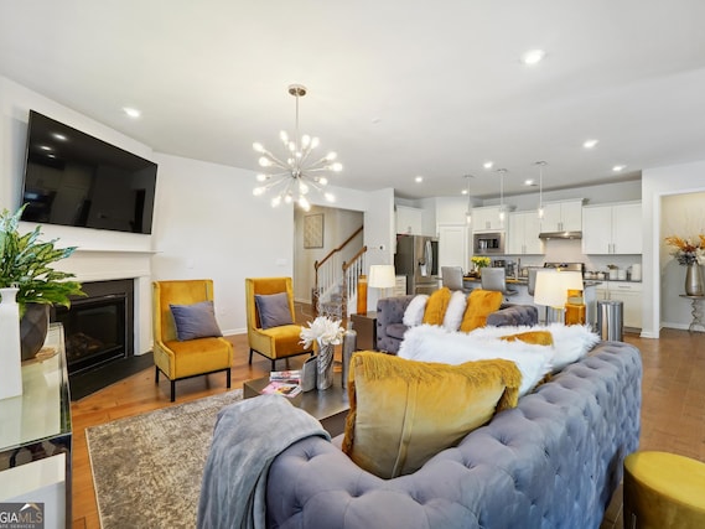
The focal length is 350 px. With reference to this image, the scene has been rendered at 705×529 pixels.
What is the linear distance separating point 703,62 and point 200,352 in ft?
15.1

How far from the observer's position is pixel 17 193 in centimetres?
313

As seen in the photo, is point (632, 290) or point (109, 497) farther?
point (632, 290)

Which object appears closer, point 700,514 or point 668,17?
point 700,514

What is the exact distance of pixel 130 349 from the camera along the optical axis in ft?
14.5

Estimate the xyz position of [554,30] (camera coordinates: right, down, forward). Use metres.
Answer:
(1.27, -1.47, 2.14)

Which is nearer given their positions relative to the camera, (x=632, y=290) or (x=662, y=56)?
(x=662, y=56)

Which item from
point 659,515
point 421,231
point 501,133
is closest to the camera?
point 659,515

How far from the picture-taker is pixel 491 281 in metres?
5.88

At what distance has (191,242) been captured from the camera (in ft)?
16.9

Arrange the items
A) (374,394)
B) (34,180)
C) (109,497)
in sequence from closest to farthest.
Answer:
1. (374,394)
2. (109,497)
3. (34,180)

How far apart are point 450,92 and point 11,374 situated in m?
3.24

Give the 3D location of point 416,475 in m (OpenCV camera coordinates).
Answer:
(0.15, 0.50, 0.82)

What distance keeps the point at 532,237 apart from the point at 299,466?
24.4ft

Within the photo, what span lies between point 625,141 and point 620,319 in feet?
7.09

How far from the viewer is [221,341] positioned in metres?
3.44

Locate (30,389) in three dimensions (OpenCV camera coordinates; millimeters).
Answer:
(-1072, 417, 1183)

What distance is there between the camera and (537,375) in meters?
1.28

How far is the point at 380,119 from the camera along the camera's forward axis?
3.58m

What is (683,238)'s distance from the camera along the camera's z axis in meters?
6.00

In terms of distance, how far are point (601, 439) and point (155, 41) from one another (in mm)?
3346

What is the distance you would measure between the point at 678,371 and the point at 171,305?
553 centimetres

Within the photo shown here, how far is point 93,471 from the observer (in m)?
2.08
